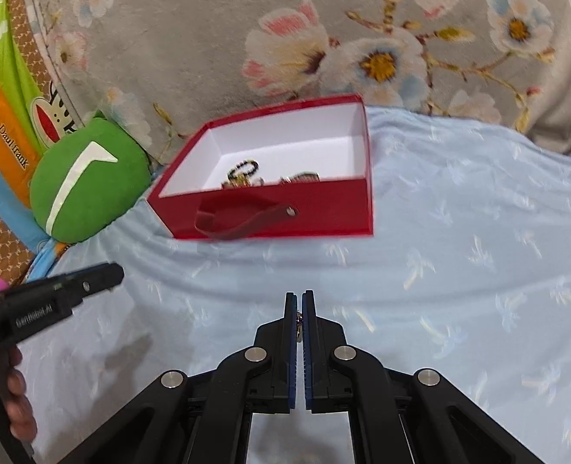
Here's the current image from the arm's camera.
the spot at pixel (x=155, y=256) range from camera:
15.9 inches.
the spot at pixel (x=341, y=145) vs the spot at pixel (x=424, y=169) farther:
The spot at pixel (x=341, y=145).
farther from viewpoint the spot at pixel (x=195, y=116) vs the spot at pixel (x=365, y=33):
The spot at pixel (x=195, y=116).
